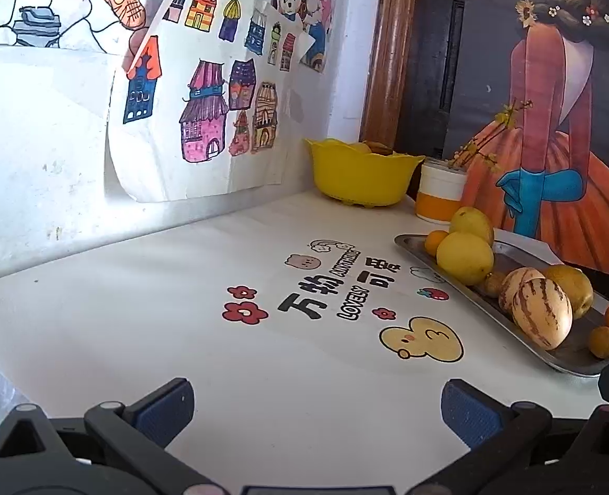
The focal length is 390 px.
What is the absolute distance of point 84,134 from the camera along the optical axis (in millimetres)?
257

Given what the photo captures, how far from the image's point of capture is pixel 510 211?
0.926 m

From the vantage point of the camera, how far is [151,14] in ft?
0.911

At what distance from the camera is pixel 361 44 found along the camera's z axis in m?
0.737

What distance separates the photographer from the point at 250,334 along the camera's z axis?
232 millimetres

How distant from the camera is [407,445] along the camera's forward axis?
0.157 metres

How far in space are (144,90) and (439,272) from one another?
32.2 centimetres

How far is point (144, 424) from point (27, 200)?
0.706ft

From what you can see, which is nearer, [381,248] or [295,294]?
[295,294]

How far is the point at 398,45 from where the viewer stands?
27.79 inches

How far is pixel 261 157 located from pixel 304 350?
364 millimetres

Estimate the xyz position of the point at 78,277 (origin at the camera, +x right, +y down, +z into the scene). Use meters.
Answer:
(-0.149, 0.016, 0.224)

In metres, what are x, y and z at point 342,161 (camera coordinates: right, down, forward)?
(0.061, -0.140, 0.618)

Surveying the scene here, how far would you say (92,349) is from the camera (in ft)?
0.573

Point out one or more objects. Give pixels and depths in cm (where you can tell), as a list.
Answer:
- steel tray (576, 362)
- table (158, 323): 21.9 cm
- yellow bowl (359, 171): 61.4 cm
- brown kiwi (602, 341): 24.1 cm

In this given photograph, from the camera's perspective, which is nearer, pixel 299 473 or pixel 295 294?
pixel 299 473

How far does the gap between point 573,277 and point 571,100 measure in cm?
78.9

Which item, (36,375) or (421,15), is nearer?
(36,375)
